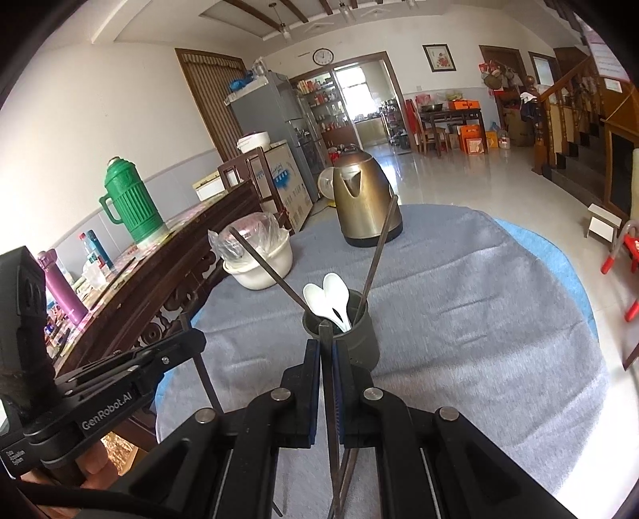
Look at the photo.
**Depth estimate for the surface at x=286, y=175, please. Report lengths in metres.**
2.226 m

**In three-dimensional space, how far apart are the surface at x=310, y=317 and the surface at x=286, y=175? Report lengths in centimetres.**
223.3 cm

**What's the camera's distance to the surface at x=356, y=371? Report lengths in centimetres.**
10.0 cm

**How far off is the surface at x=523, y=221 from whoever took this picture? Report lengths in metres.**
1.347 m

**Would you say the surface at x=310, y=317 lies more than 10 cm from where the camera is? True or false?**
true

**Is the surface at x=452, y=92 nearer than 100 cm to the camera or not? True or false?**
false

